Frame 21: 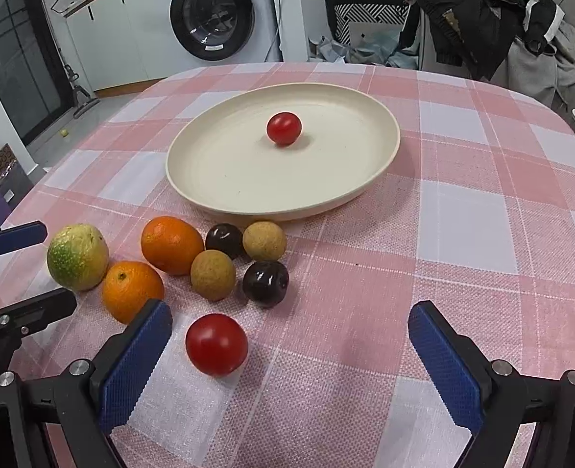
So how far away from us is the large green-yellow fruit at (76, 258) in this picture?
0.181 metres
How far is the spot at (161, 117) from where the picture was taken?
0.407 metres
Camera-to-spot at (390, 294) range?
0.178 metres
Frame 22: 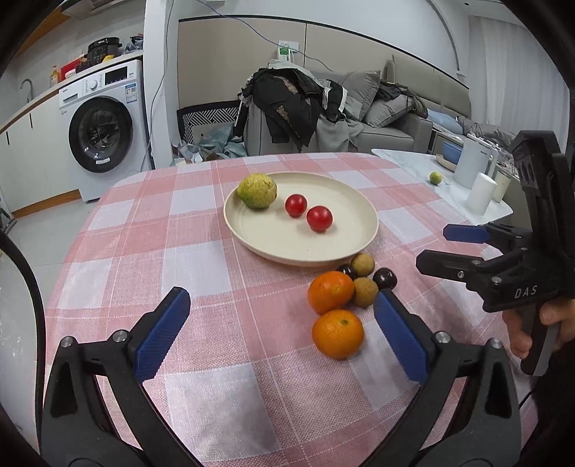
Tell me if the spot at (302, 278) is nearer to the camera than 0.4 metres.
Yes
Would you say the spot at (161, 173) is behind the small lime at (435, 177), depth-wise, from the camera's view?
No
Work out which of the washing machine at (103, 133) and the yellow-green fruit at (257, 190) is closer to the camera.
The yellow-green fruit
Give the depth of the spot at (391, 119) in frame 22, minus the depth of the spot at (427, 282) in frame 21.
1.476 metres
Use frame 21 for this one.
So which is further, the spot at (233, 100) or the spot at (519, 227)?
The spot at (233, 100)
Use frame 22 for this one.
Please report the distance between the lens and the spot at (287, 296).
0.243 metres
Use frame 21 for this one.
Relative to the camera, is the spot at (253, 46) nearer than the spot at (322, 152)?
No
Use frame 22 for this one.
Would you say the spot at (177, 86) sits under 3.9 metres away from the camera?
Yes
